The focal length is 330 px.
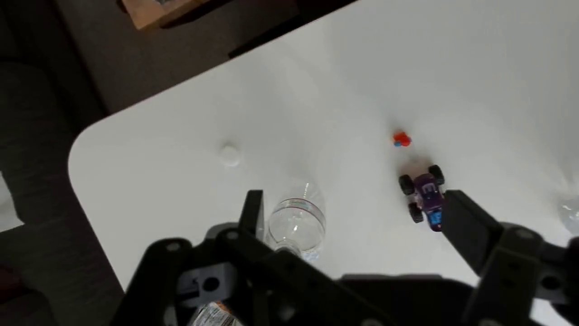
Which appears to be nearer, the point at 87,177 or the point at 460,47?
the point at 460,47

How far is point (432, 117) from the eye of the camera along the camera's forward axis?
1.434 feet

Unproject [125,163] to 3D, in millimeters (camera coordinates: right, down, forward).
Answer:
(-249, -2, 497)

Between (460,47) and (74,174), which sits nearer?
(460,47)

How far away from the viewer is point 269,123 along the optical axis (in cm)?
46.2

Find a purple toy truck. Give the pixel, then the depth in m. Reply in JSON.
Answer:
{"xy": [427, 194], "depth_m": 0.410}

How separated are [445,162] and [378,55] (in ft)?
0.550

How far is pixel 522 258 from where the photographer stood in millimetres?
95

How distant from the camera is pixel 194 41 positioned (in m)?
1.175

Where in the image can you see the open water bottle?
[296, 222]

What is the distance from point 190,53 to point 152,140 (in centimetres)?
80.0

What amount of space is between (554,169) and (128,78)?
127.5 centimetres

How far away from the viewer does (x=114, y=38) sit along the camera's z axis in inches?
47.44

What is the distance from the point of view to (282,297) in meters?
0.085

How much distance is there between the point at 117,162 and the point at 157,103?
0.366 ft

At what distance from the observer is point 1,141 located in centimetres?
80.7

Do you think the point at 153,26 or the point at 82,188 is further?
the point at 153,26

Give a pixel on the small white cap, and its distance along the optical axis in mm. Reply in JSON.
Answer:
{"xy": [230, 155], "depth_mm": 473}

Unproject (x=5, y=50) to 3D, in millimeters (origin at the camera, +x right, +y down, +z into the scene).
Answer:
(-792, -317, 919)

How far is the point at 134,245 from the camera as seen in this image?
509 millimetres
